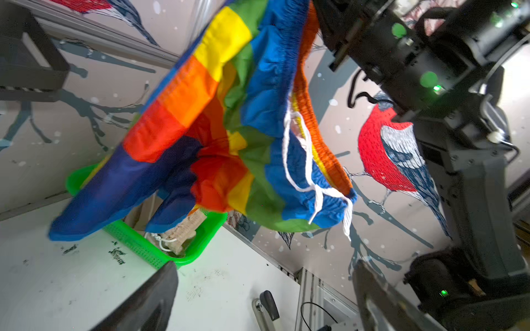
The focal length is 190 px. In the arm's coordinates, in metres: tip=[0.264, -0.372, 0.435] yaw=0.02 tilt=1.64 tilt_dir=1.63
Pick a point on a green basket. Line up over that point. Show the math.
Green basket: pixel (137, 238)
Where the gripper would land: below the image
Gap right in the image ≈ -0.148 m
Gap up in the image ≈ 0.260 m
Image right, in the arm's axes = (cos(yaw), sin(yaw)) = (cos(0.02), sin(0.02)) = (1.000, 0.020)
Image up, in the arm's axes = (-sin(yaw), cos(yaw)) = (-0.020, 1.000)
Move = gap right · image right + gap up · image up = -0.148 · (1.000, 0.020) + 0.260 · (-0.020, 1.000) = (-0.153, 0.257) m
Goal = tip + move = (0.264, -0.372) + (-0.153, 0.257) = (0.111, -0.115) m
Length of the move = √((-0.153)² + 0.257²) = 0.299 m
Lined up before moving (within 0.02 m)? 0.299 ≥ 0.02, so no
